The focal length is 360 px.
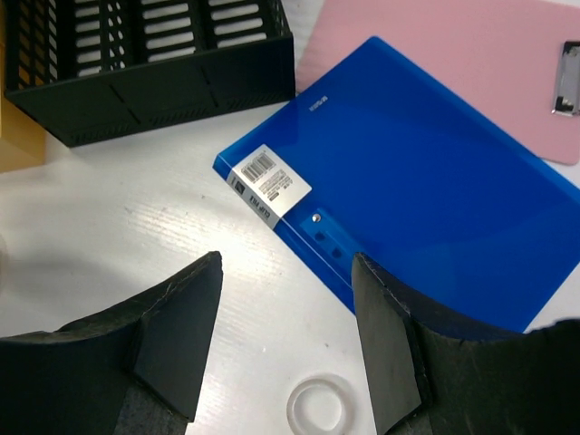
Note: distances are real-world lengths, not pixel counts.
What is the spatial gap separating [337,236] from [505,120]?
226 millimetres

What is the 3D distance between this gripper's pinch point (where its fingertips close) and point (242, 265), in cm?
19.3

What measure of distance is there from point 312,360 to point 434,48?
0.36m

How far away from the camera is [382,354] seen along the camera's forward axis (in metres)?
0.09

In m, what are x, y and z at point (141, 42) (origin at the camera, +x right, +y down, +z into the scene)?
(-0.183, -0.204, 0.415)

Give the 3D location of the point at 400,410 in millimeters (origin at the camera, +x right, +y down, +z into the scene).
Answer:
(23, 43, 78)

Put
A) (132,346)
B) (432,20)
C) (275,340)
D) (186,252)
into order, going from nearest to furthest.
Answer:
1. (132,346)
2. (275,340)
3. (186,252)
4. (432,20)

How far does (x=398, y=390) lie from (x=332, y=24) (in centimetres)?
43.5

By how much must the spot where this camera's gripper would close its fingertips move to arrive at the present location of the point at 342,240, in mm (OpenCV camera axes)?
(47, 5, 182)

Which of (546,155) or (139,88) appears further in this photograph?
(546,155)

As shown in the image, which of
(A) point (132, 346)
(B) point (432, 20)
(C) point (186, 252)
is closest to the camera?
(A) point (132, 346)

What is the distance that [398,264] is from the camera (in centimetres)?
32.6

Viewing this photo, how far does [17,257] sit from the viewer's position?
1.118 ft

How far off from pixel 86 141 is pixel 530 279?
1.509ft

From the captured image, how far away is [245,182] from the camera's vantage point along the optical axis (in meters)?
0.35

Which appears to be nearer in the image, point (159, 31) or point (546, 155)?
point (546, 155)

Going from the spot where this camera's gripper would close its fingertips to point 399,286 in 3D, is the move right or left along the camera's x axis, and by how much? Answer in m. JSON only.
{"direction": "right", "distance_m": 0.035}

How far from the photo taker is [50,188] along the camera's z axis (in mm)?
364

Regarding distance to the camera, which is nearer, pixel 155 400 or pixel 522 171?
pixel 155 400

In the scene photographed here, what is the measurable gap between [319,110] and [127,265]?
249 millimetres

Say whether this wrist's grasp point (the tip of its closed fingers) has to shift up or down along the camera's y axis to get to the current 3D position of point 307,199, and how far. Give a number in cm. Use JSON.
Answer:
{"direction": "up", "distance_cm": 3.4}

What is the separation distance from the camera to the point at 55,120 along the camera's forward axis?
33.4 centimetres

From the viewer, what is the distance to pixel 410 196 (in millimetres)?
348

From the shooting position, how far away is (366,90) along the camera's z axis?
389 millimetres

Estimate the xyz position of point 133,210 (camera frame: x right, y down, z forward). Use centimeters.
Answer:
(-16.3, -0.5, 35.4)

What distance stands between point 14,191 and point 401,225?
0.39 metres

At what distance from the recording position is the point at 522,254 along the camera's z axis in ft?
1.08
